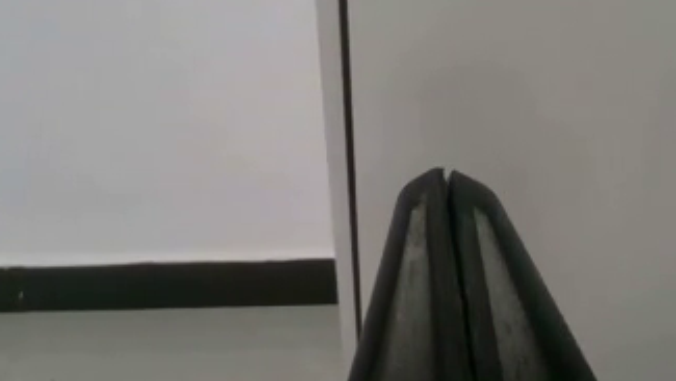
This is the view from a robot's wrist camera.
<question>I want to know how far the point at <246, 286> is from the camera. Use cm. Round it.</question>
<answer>71 centimeters</answer>
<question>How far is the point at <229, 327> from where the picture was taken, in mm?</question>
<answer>717 millimeters</answer>
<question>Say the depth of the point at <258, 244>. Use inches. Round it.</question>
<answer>27 inches</answer>
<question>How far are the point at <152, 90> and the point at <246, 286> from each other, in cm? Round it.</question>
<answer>23 centimeters</answer>
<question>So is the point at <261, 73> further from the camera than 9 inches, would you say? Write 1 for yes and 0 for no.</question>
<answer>1</answer>
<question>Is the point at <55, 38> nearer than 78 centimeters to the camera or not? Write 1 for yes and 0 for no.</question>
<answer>1</answer>
